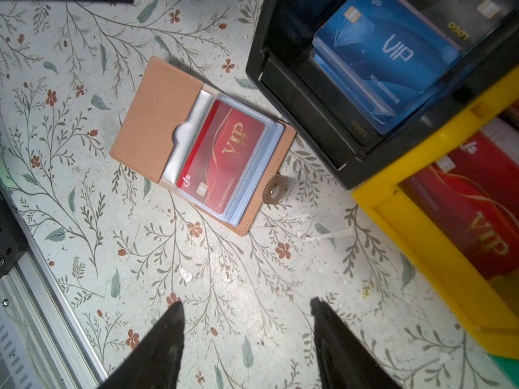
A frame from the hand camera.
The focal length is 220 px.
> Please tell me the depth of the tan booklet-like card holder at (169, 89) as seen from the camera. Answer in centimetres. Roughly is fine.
It's 22 cm away.
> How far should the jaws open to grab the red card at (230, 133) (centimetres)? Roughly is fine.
Close to 5 cm.
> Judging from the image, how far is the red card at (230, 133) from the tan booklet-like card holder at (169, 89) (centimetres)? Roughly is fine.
Roughly 8 cm.
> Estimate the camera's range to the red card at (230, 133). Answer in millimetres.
202 mm.
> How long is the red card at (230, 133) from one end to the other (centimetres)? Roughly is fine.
close to 9 cm
